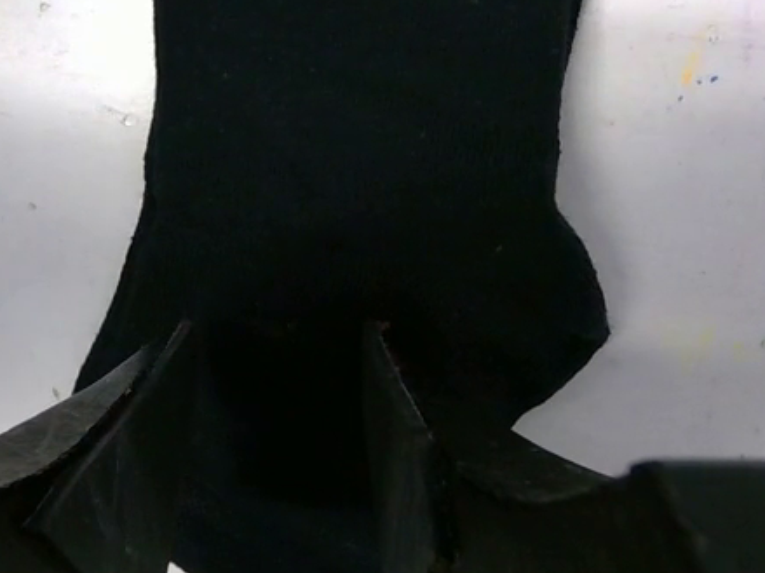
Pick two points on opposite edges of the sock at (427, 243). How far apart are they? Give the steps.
Real span ~ 9.7 cm
Edges: (137, 232), (584, 250)
Span in the image = sqrt((584 - 137)**2 + (250 - 232)**2) = 447 px
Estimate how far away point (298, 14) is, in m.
0.138
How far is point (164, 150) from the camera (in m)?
0.153
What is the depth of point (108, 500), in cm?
8.9
